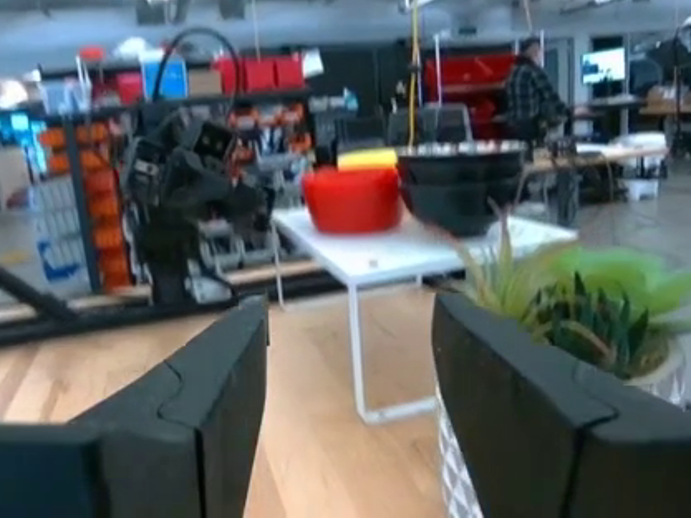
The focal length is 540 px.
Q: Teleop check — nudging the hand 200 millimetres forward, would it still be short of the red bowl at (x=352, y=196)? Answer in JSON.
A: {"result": true}
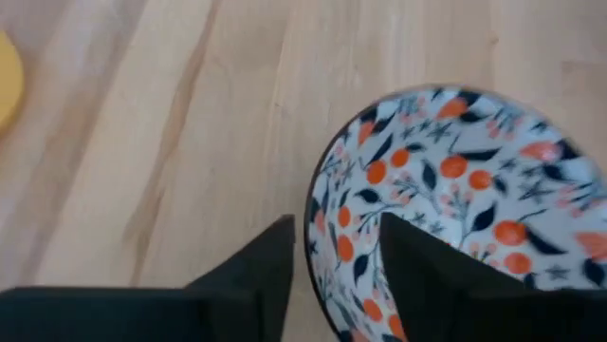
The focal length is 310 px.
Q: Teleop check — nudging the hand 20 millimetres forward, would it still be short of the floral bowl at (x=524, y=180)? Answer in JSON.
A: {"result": true}
